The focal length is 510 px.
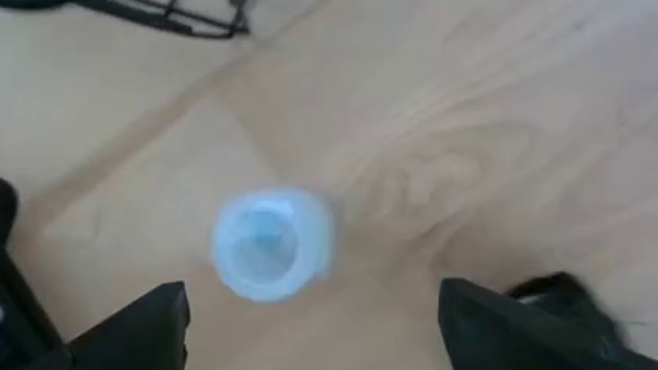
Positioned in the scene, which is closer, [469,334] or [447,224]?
[469,334]

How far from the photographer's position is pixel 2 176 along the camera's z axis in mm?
214

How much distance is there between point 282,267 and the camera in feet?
0.49

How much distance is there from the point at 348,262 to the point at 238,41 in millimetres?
97

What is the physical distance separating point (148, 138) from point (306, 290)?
0.09m

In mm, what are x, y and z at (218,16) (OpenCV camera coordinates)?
(-44, -67, 201)

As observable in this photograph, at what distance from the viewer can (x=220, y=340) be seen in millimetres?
207

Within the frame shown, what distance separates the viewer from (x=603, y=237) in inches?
7.51

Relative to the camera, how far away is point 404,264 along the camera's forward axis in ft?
0.65

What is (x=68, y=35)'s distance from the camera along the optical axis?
0.21 metres

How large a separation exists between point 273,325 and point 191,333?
0.04 metres

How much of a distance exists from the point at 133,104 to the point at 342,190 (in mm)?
94

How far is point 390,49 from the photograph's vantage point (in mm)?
195

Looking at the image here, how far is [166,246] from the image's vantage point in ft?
0.68

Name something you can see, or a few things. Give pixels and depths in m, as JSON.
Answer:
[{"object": "white bottle", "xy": [271, 246], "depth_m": 0.149}]

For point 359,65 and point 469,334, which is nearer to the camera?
point 469,334

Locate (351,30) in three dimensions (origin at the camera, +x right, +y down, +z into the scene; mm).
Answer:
(8, -58, 196)
